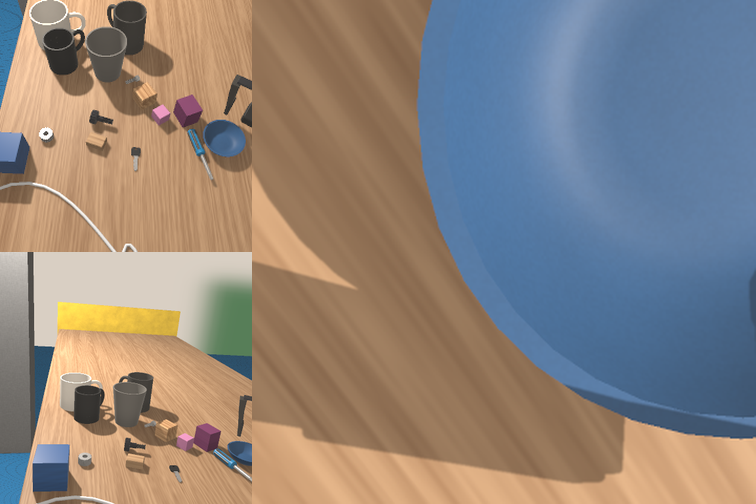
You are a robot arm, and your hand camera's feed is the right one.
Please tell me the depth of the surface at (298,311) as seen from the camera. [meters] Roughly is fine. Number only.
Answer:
0.13
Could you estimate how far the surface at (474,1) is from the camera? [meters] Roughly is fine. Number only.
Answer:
0.10
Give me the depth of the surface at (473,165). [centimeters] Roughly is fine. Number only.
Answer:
11
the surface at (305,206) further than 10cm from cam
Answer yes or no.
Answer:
Yes.
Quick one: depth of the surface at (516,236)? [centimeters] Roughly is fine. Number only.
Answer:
11
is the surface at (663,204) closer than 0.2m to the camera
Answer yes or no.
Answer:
Yes.
